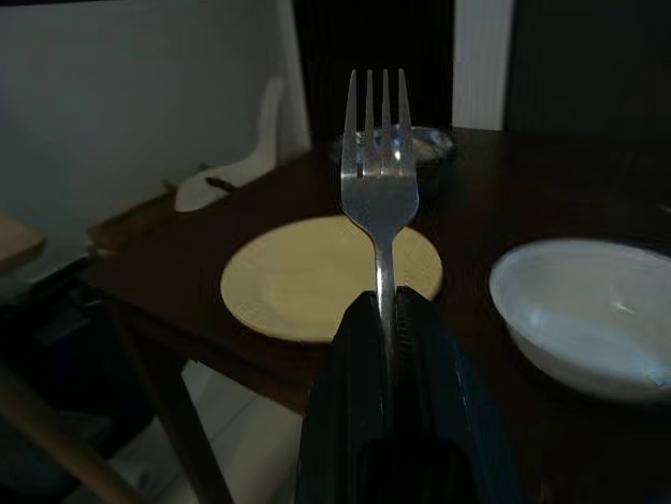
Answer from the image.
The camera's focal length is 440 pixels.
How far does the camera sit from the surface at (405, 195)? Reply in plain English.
Roughly 126 mm from the viewpoint.
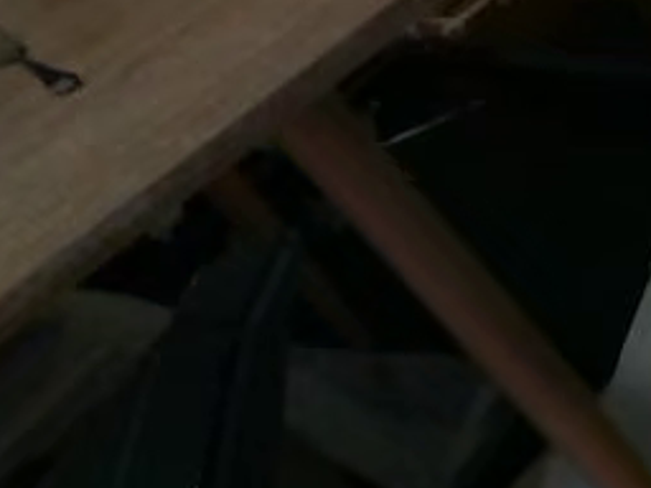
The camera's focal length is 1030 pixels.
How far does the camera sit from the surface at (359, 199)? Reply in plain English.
Roughly 618 mm from the viewpoint.
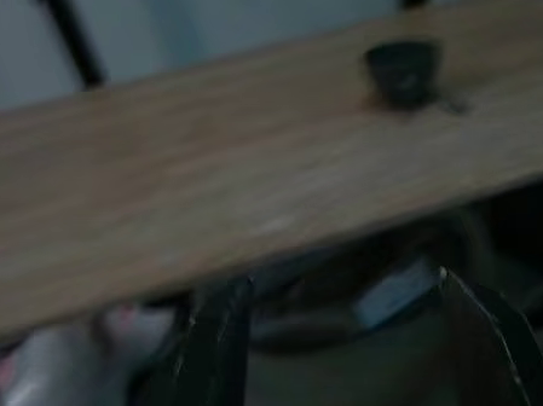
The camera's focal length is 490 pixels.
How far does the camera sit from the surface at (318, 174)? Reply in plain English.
Roughly 493 mm from the viewpoint.
